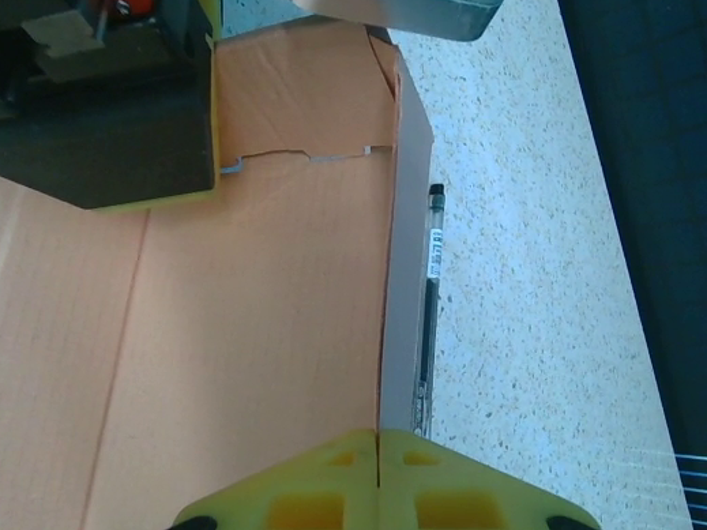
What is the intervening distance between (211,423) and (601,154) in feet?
1.443

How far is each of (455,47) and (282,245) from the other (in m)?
0.234

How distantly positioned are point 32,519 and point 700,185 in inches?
19.22

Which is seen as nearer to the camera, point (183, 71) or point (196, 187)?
point (183, 71)

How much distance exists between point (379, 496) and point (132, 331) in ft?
0.397

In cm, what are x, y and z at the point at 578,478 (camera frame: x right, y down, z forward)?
(15.5, 14.8, 36.3)

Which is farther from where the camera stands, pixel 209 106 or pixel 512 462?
pixel 512 462

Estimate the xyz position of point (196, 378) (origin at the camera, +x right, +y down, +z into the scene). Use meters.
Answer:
(-0.044, 0.032, 0.152)

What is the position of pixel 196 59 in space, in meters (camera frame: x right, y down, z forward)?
(-0.030, -0.040, 0.103)

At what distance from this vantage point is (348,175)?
0.147 meters

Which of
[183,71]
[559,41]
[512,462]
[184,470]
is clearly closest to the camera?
[183,71]

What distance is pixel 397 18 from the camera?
9.4 centimetres

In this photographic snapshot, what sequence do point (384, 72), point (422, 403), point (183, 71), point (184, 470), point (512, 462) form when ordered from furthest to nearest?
point (512, 462), point (422, 403), point (184, 470), point (384, 72), point (183, 71)

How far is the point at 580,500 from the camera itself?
1.182ft

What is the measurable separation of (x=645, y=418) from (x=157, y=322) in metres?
0.442

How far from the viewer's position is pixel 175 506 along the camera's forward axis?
14.9 centimetres

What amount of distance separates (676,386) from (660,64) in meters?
0.292

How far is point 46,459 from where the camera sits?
0.152 metres

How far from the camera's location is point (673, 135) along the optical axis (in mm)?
431

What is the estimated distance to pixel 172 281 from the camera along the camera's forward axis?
0.163 metres

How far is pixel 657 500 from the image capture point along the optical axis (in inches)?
17.67

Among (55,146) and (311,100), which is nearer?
(55,146)

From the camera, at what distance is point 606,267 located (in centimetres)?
43.7
